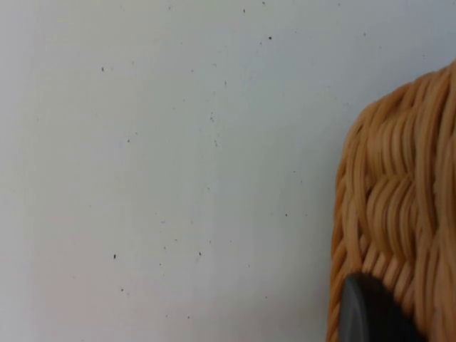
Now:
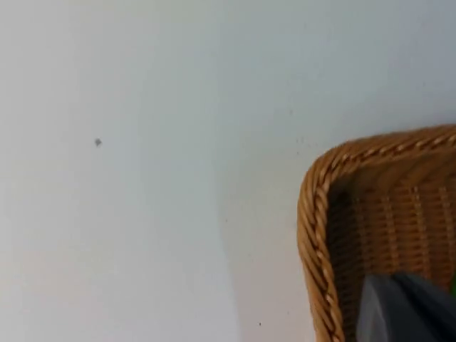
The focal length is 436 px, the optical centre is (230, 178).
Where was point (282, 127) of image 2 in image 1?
out of view
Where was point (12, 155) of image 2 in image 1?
out of view
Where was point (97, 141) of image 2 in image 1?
out of view
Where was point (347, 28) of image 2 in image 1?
out of view
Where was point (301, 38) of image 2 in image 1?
out of view
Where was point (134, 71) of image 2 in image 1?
out of view
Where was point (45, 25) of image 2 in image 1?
out of view
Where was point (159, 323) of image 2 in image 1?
out of view
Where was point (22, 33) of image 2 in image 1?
out of view
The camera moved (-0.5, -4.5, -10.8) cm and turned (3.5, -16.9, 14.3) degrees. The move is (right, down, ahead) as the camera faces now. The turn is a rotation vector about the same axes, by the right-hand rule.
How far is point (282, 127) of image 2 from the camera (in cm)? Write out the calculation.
Match in image 1: out of view, so can't triangulate
Depth by eye ≈ 28.9 cm
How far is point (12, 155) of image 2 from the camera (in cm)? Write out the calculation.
Match in image 1: out of view, so can't triangulate
Depth by eye ≈ 25.5 cm
